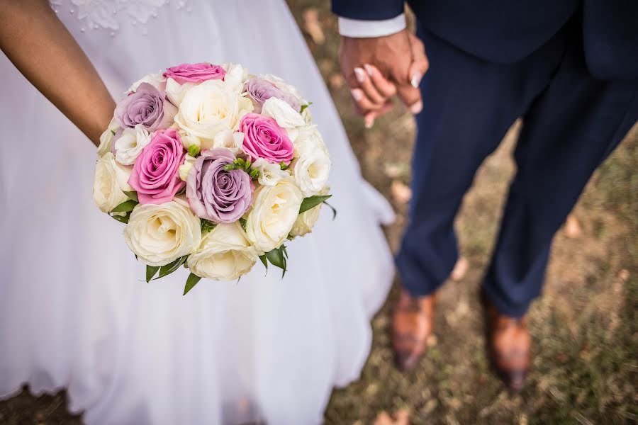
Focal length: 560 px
Q1. how wide the bridal bouquet near (212, 171) is? Give it in cm.
A1. 22cm

Q2. Which is nearer to us in this shot, the bridal bouquet near (212, 171) or the brown leather shoe near (507, 346)?
A2. the bridal bouquet

Q3. How wide is the brown leather shoe near (507, 346) from the gripper's point of view? Give it in cm.
A3. 8cm

